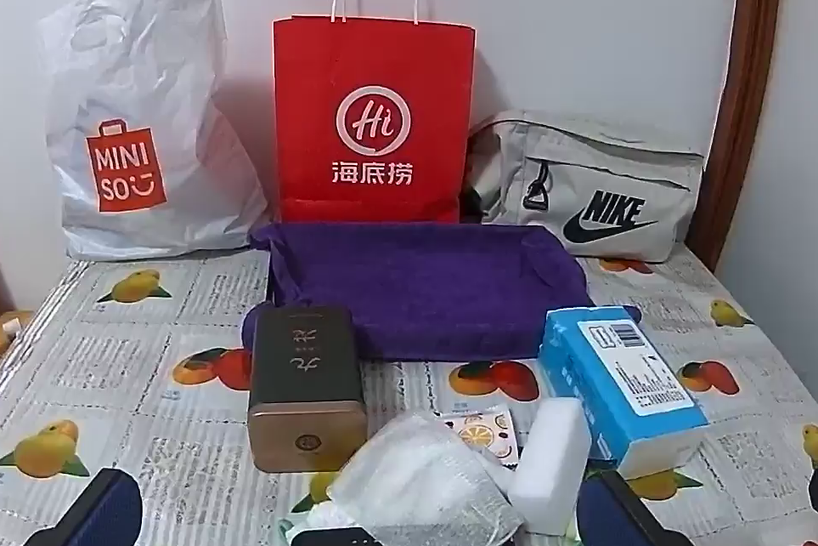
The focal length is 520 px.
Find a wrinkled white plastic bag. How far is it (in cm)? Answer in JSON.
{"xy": [141, 134], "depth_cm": 47.6}
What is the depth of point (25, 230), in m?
0.73
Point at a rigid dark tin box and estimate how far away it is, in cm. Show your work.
Pixel: (307, 385)
Opposite edges: (250, 388), (362, 391)
Size in pixels = √((362 − 250)² + (391 − 388)²) = 112 px
Actual size ≈ 7.7 cm
Depth = focal length × actual size ÷ size in pixels = 520 × 7.7 ÷ 112 = 35.8 cm
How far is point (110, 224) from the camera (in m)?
0.55
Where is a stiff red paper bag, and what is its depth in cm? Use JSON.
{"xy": [375, 117], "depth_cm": 56.5}
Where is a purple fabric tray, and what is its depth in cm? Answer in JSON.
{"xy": [425, 283], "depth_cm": 57.2}
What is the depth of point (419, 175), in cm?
60.6
